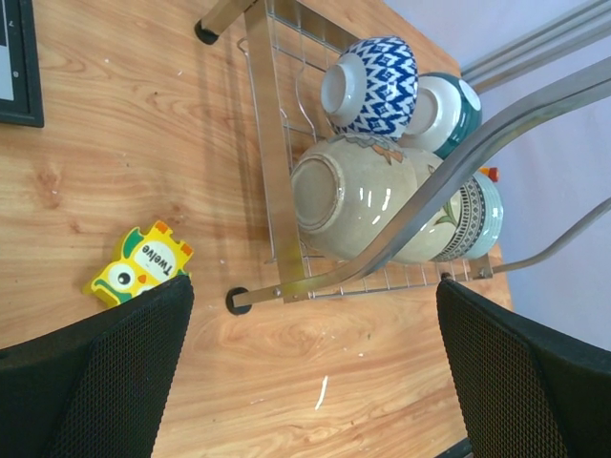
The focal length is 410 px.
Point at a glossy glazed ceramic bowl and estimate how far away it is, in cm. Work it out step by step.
Pixel: (369, 83)
Edge pixels: (324, 78), (417, 91)
Apparent size = √((417 − 324)² + (91 − 78)²) = 94 px
True size ≈ 9.1 cm
Distance = focal length × true size ÷ apparent size = 410 × 9.1 ÷ 94 = 39.7 cm
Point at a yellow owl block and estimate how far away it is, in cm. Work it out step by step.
Pixel: (150, 258)
Edge pixels: (88, 283), (182, 241)
Apparent size = √((182 − 88)² + (283 − 241)²) = 103 px
True size ≈ 7.0 cm
Distance = focal length × true size ÷ apparent size = 410 × 7.0 ÷ 103 = 27.9 cm
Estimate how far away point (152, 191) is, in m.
0.322
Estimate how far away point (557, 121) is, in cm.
80.3
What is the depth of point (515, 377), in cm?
9.0
